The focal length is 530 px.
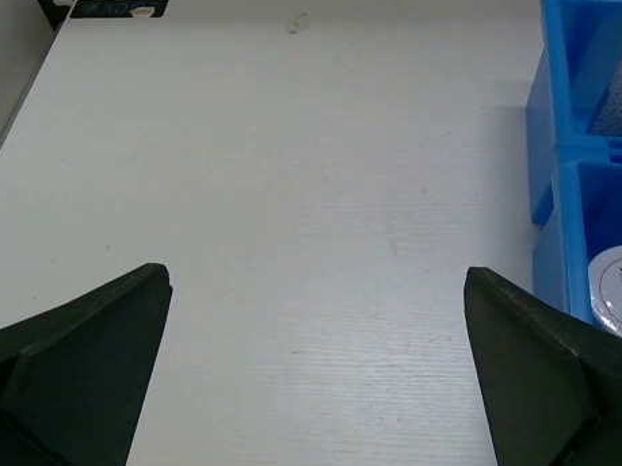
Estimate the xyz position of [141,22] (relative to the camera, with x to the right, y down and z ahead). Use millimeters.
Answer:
(-186, -232, 584)

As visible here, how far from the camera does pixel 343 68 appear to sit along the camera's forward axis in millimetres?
520

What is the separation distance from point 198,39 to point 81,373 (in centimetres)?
51.7

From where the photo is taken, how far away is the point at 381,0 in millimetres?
566

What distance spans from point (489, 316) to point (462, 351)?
0.265 meters

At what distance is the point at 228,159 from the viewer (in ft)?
1.566

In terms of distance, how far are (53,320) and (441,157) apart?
397 mm

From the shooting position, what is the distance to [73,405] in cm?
10.1

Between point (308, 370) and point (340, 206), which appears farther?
point (340, 206)

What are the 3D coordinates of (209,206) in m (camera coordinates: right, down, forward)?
(-0.086, -0.023, 0.454)

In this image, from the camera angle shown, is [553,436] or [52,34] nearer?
[553,436]

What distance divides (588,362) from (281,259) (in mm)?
350

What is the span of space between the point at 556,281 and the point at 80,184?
0.396 metres

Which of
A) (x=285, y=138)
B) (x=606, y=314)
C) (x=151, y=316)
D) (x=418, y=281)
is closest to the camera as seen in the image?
(x=151, y=316)

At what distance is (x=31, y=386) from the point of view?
87 mm

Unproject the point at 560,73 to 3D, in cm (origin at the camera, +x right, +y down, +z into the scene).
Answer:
(16.9, -10.8, 34.8)

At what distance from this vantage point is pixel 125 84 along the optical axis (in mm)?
538

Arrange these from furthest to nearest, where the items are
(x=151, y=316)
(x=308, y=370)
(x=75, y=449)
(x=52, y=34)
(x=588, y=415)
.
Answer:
(x=52, y=34) → (x=308, y=370) → (x=151, y=316) → (x=75, y=449) → (x=588, y=415)

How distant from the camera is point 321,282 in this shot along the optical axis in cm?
40.9

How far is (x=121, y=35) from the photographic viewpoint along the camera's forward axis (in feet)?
1.891

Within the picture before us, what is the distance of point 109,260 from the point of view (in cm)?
43.8

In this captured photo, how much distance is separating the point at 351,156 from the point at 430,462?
0.252m

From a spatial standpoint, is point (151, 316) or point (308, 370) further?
point (308, 370)
